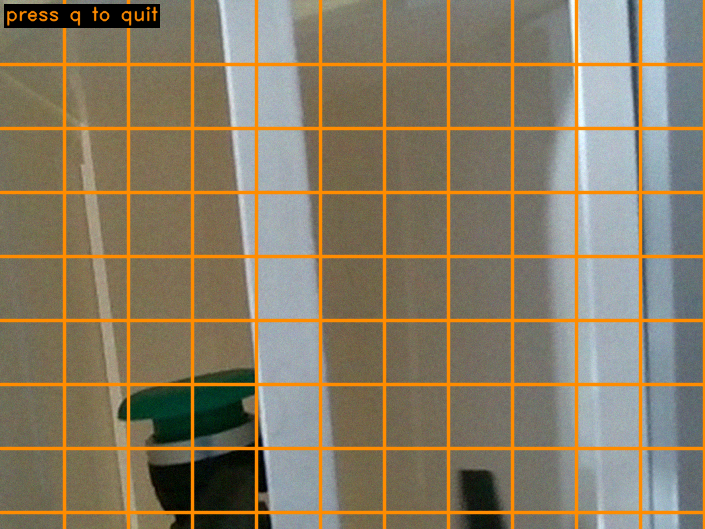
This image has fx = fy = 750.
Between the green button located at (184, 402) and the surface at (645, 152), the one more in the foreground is the surface at (645, 152).
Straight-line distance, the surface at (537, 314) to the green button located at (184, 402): 92 millimeters.
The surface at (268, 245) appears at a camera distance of 124 millimeters.
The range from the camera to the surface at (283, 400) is 128 millimeters.
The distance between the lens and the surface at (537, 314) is 166 millimeters.
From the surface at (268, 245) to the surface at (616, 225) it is 65 millimeters.
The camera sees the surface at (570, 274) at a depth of 148 millimeters.
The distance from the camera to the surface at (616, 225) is 138 millimeters.
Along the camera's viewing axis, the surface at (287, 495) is 131 millimeters out.
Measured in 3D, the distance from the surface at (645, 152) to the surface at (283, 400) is 80 millimeters.
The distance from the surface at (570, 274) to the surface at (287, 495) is 69 millimeters.
